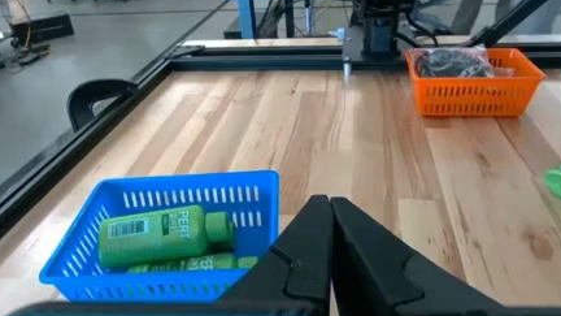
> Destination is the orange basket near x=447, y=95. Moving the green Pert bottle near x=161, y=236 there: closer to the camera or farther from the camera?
farther
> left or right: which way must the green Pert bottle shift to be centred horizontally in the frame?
right
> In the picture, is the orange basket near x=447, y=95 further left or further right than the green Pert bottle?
right
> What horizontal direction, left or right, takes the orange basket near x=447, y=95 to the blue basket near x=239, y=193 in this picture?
left
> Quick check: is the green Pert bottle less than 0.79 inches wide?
nope
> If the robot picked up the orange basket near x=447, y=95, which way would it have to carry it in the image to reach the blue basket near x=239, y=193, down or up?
down
